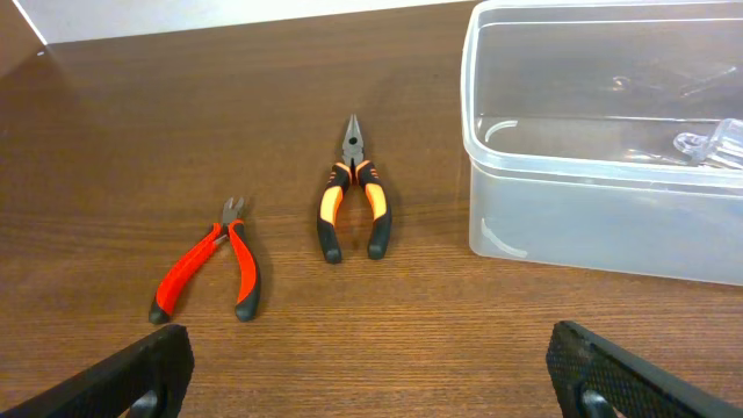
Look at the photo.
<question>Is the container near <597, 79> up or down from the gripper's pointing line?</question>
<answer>Up</answer>
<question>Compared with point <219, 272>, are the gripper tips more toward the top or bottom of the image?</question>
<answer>Bottom</answer>
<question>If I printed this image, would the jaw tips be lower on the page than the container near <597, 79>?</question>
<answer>Yes</answer>
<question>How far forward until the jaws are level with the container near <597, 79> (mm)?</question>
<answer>264 mm</answer>
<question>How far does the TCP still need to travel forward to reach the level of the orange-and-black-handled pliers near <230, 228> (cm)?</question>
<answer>17.5 cm</answer>
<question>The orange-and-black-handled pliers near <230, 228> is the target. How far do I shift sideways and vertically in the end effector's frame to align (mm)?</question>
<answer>106 mm left and 64 mm down</answer>
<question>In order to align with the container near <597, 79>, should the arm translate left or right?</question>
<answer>Right</answer>
